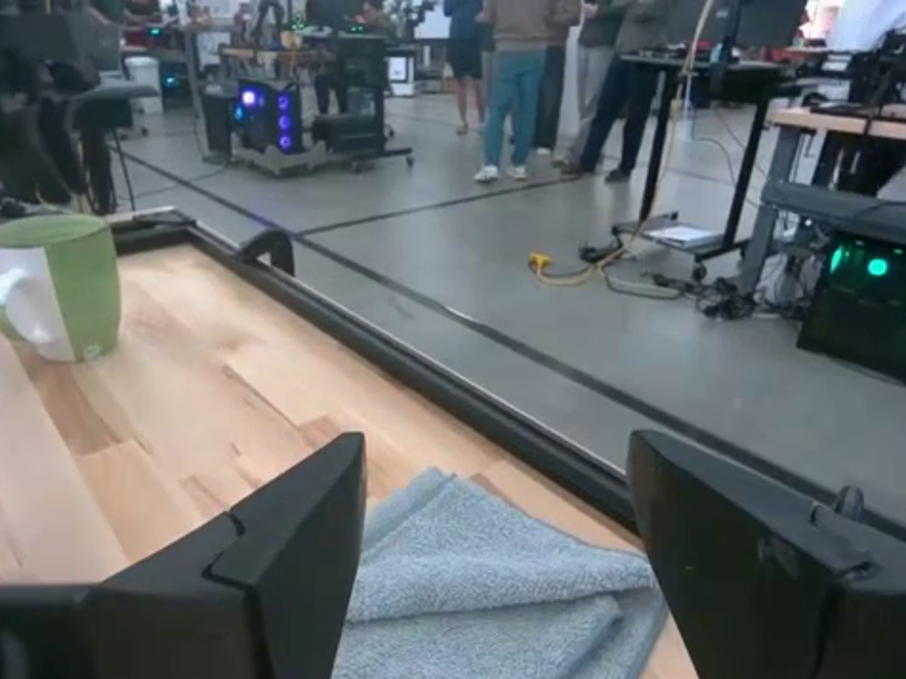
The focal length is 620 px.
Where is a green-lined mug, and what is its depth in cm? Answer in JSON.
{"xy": [52, 296], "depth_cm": 46.5}
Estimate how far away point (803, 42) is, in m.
2.79
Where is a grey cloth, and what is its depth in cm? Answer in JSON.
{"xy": [494, 603], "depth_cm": 28.6}
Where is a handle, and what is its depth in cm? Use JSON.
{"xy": [10, 285], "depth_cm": 44.0}
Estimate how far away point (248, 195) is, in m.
4.32
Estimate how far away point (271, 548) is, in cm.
6.5
